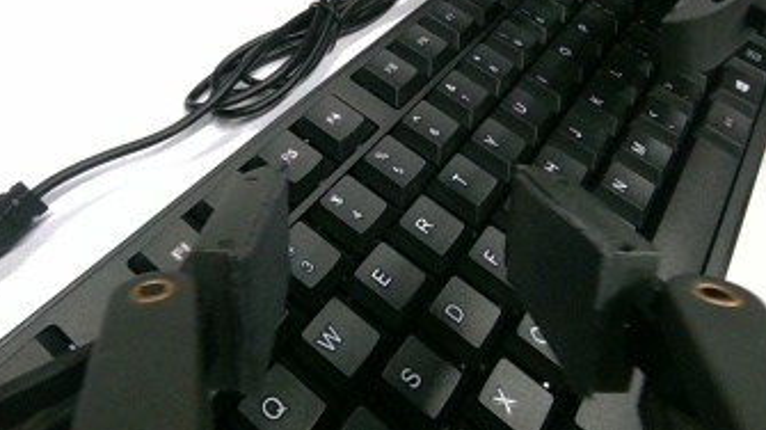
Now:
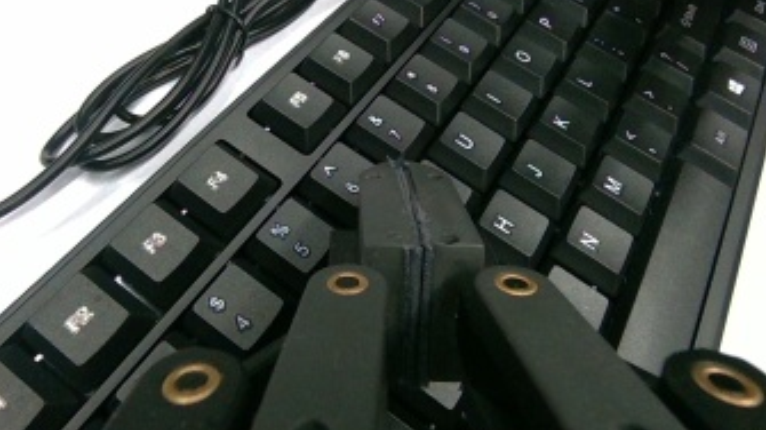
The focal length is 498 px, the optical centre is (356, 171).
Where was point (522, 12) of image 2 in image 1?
[563, 20]
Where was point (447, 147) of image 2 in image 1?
[506, 111]
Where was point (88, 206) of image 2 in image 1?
[217, 145]
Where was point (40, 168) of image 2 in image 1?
[185, 111]
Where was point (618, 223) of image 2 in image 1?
[643, 175]
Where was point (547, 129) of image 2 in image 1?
[585, 105]
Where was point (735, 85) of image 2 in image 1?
[741, 85]
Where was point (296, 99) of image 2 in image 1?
[389, 68]
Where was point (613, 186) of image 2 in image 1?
[639, 149]
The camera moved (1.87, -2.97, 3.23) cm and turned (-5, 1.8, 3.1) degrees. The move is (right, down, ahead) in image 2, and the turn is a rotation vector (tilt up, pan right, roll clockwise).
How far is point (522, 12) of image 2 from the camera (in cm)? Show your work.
Same point in image 1: (563, 20)
Lens distortion: small
Without the rotation = (563, 20) rotated by (5, -1.8, -3.1) degrees = (541, -38)
Disparity in y = -38 − 12 = -50 px
Pixels from centre = -38 − 171 = -209 px
Depth = (focal length × move down − pixels from centre × move ahead) ÷ disparity = (498 × (-2.97) − (-209) × 3.23) ÷ (-50) = (-1479.06 − (-675.07)) ÷ (-50) = -803.99 ÷ (-50) = 16.1 cm
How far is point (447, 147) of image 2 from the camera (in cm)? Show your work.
Same point in image 1: (506, 111)
Lens distortion: small
Without the rotation = (506, 111) rotated by (5, -1.8, -3.1) degrees = (487, 59)
Disparity in y = 59 − 147 = -88 px
Pixels from centre = 59 − 171 = -112 px
Depth = (focal length × move down − pixels from centre × move ahead) ÷ disparity = (498 × (-2.97) − (-112) × 3.23) ÷ (-88) = (-1479.06 − (-361.76)) ÷ (-88) = -1117.3 ÷ (-88) = 12.7 cm
